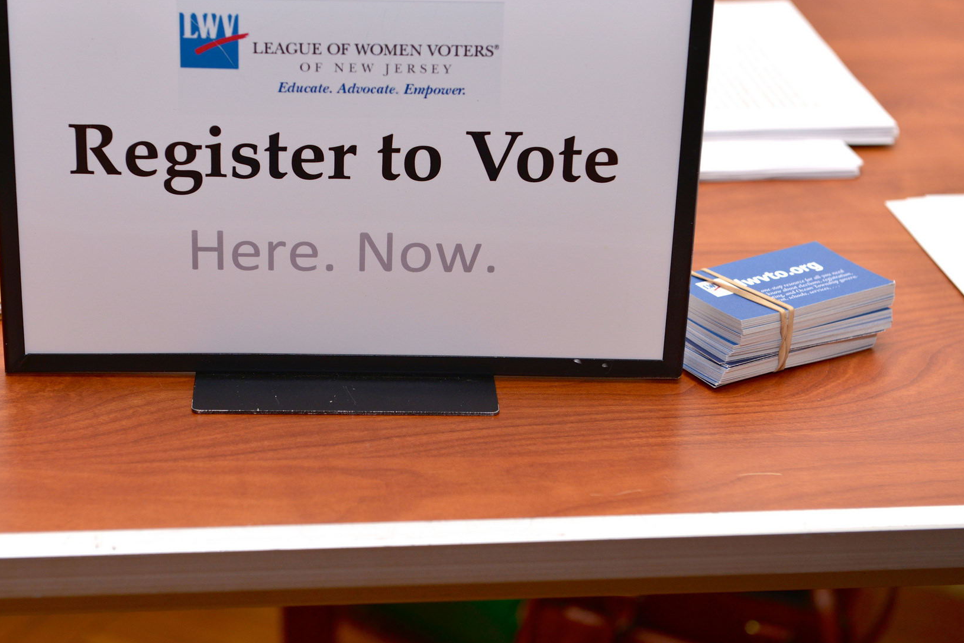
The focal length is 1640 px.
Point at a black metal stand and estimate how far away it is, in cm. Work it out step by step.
Pixel: (344, 394)
Edges: (191, 394), (497, 394)
Size in the image = 497 - 191 = 306 px
Physical size: about 14.0 cm
Depth = focal length * physical size / size in the image = 1640 * 14.0 / 306 = 75.0 cm
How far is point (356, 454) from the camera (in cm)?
71.7
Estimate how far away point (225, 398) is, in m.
0.75
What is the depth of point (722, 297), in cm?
76.3
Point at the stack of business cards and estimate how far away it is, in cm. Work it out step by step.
Pixel: (761, 326)
Edges: (688, 334), (892, 288)
Size in the image = sqrt((892 - 688)^2 + (334 - 288)^2) = 209 px
Physical size: about 9.8 cm
Depth = focal length * physical size / size in the image = 1640 * 9.8 / 209 = 76.9 cm
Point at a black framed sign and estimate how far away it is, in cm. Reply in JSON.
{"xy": [343, 164], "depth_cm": 72.8}
